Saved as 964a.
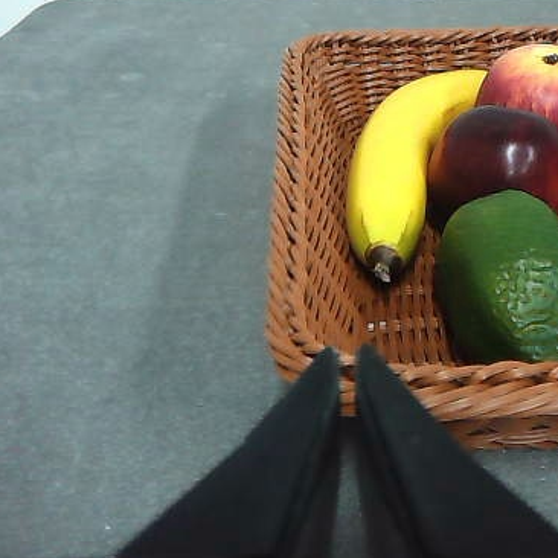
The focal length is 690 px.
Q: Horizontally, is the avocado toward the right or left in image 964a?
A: right
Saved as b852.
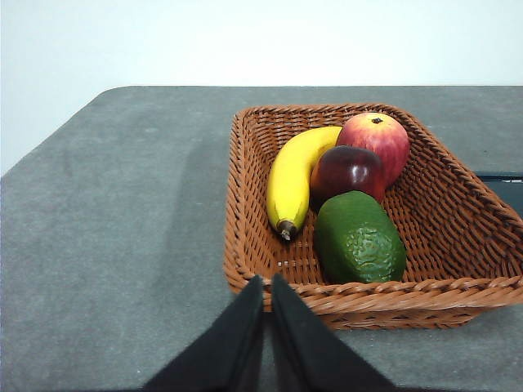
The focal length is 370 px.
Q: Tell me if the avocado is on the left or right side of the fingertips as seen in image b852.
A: right
